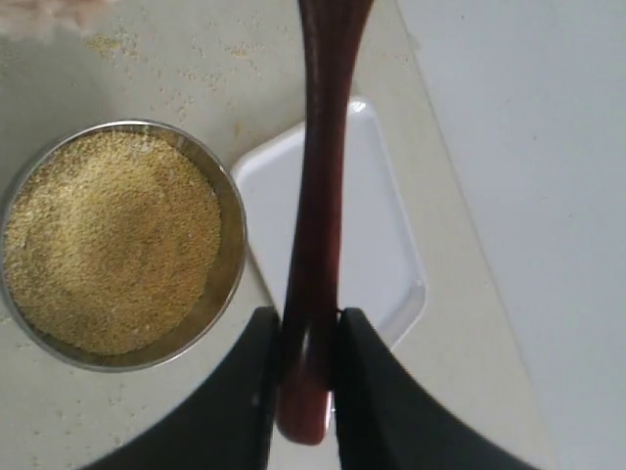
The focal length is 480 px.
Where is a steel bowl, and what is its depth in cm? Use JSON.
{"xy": [225, 274], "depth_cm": 31.6}
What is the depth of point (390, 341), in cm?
51.7
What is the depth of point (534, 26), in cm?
45.1
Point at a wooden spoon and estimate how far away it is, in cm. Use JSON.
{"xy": [334, 23], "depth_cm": 10.8}
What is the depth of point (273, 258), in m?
0.412
